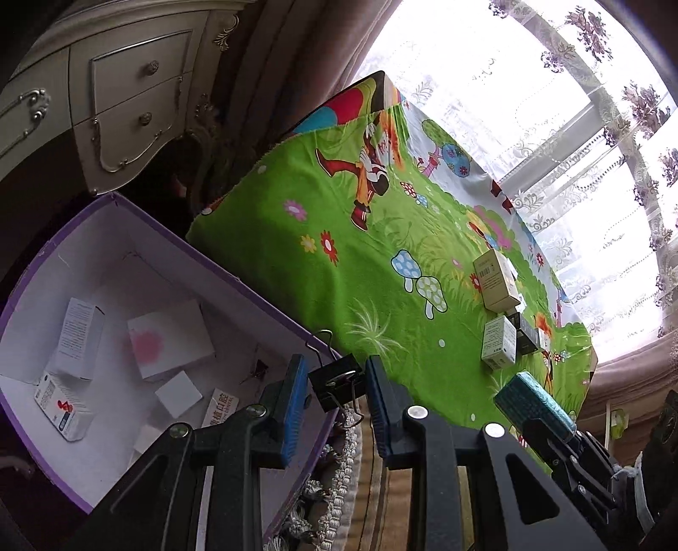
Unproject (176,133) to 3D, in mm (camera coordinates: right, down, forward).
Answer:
(-367, -370, 440)

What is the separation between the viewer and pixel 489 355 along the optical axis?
0.316 meters

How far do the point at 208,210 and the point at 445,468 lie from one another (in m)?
0.262

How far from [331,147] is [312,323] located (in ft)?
0.710

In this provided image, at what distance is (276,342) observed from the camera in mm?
254

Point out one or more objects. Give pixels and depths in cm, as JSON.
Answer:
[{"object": "black binder clip", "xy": [337, 384], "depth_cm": 12.2}, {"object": "purple box", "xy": [190, 275], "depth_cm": 23.3}, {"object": "pink blot", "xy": [148, 347], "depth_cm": 21.5}, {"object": "teal carton", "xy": [530, 401], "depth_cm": 13.4}]

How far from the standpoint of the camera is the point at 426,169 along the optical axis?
19.77 inches

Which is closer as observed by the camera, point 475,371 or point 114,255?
point 114,255

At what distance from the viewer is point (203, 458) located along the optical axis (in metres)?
0.061

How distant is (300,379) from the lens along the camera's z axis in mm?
100

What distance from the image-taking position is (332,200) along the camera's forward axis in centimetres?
27.8

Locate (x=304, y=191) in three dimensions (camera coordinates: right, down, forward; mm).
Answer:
(-30, -101, 246)

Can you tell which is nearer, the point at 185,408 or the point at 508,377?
the point at 185,408

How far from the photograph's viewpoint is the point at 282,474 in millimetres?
196

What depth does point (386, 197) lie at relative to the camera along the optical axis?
14.74 inches

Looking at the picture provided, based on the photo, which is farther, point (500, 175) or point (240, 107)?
point (500, 175)

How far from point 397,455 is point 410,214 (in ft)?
1.248

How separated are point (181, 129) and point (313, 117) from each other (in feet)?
1.399
